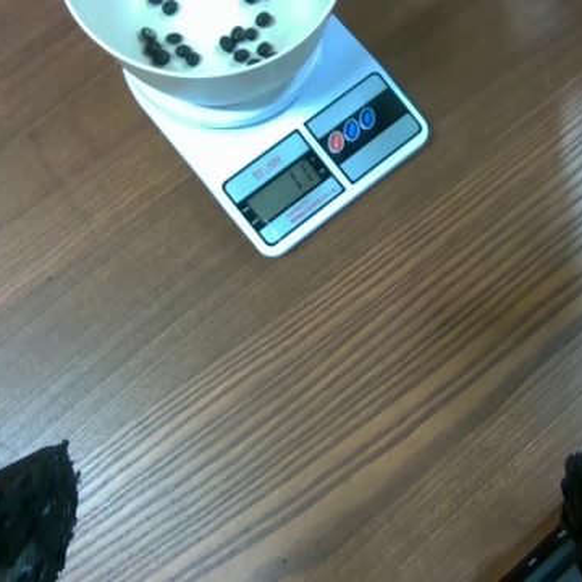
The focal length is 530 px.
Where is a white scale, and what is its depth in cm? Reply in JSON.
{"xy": [288, 159], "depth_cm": 36.3}
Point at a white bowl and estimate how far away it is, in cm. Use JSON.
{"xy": [220, 81], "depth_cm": 28.8}
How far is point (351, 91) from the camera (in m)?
0.37
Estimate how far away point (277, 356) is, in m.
0.36
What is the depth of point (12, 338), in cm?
35.8
